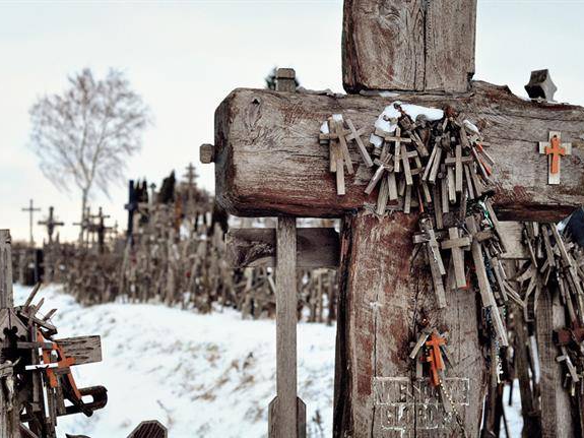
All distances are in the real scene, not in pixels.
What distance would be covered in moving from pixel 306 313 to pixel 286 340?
10803mm

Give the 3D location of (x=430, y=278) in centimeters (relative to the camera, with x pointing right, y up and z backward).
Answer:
(71, -31, -350)

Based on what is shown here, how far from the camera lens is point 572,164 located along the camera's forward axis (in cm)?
371

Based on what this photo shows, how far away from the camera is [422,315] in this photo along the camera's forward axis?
3.46 meters

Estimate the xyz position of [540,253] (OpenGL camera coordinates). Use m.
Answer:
(1.86, -0.26, -5.09)

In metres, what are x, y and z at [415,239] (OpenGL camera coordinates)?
(0.62, -0.10, -3.41)

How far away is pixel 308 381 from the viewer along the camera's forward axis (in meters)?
8.34

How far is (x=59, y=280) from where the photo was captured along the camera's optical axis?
22177 mm

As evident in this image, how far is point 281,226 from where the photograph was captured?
11.6 feet

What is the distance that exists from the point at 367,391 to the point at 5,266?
204cm

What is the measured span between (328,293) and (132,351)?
378 centimetres

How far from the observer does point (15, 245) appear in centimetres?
2954

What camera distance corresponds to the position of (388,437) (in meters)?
3.40

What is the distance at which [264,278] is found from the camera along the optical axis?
13.7 metres

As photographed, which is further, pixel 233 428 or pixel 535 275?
pixel 233 428

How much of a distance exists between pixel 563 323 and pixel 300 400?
2.61 meters

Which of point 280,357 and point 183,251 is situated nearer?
point 280,357

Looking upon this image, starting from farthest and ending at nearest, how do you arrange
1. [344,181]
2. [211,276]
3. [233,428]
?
[211,276]
[233,428]
[344,181]

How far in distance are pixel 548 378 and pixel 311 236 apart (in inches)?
101

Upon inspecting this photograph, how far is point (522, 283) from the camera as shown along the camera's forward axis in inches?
205

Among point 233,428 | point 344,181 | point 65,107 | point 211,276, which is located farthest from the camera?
point 65,107

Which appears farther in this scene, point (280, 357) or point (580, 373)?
point (580, 373)

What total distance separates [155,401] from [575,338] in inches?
235
